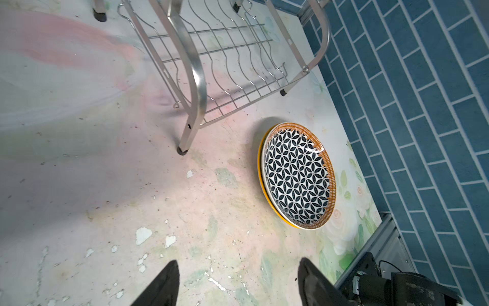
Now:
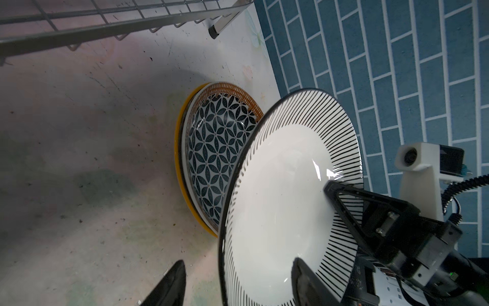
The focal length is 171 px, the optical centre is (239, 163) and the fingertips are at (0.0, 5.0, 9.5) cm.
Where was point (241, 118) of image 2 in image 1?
[301, 145]
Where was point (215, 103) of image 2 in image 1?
[282, 135]
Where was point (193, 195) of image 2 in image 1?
[268, 189]
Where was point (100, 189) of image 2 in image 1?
[223, 177]
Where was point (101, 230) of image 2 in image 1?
[221, 196]
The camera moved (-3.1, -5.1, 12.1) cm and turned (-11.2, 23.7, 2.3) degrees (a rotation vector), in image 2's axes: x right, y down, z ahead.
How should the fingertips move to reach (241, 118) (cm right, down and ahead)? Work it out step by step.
Match in image 1: (301, 145)
Lens distortion: small
Corrected for the turn = (301, 145) rotated by (11.2, -23.7, -2.3) degrees = (227, 111)
Shift in x = 227 - 241 = -14 px
Pixels from centre = 227 - 239 = -12 px
Depth = (focal length · move right - pixels from centre · move ahead) / shift = (171 · (-3.1) - (-12) · 12.1) / (-14) = (-530.1 - (-145.2)) / (-14) = -384.9 / (-14) = 27.5 cm
Right of the camera ≈ 0.3 cm
Down from the camera ≈ -6.8 cm
From the fingertips = (right, down, depth) - fingertips = (0.3, -6.8, 27.5) - (0.0, 5.0, 9.5) = (0.3, -11.8, 18.0) cm
Between the fingers? no
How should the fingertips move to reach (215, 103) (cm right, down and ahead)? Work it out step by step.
Match in image 1: (282, 135)
Lens distortion: small
Corrected for the turn = (282, 135) rotated by (11.2, -23.7, -2.3) degrees = (208, 99)
Shift in x = 208 - 215 = -7 px, too small to triangulate
Depth ≈ 23.0 cm
Right of the camera ≈ -3.2 cm
Down from the camera ≈ -7.5 cm
From the fingertips = (right, down, depth) - fingertips = (-3.2, -7.5, 23.0) - (0.0, 5.0, 9.5) = (-3.2, -12.5, 13.5) cm
Between the fingers? no
